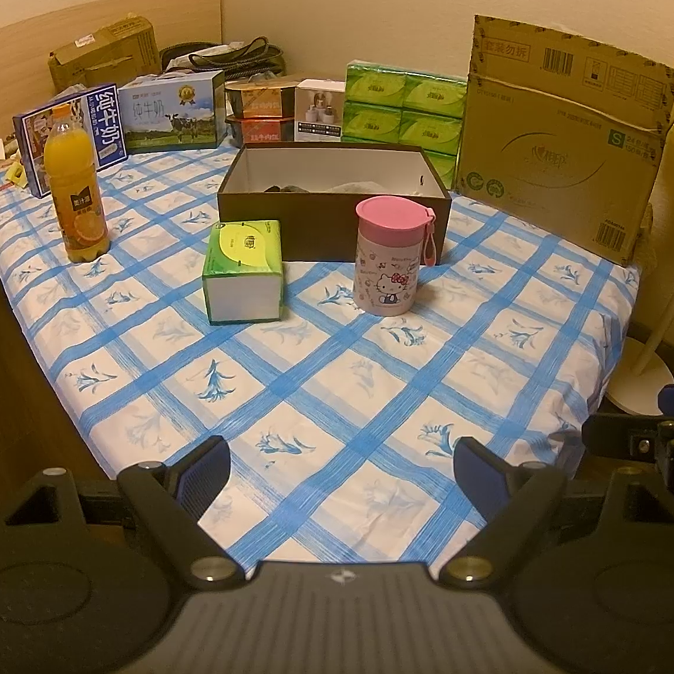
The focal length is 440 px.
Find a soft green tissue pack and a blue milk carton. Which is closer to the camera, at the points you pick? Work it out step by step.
Soft green tissue pack: at (244, 270), depth ~ 51.1 cm
Blue milk carton: at (107, 128), depth ~ 93.7 cm
Compare the depths: 51.1 < 93.7
Answer: soft green tissue pack
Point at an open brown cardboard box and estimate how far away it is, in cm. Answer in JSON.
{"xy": [333, 202], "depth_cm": 59.7}
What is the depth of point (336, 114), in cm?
92.0
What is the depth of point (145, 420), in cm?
43.7
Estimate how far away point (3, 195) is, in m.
0.889
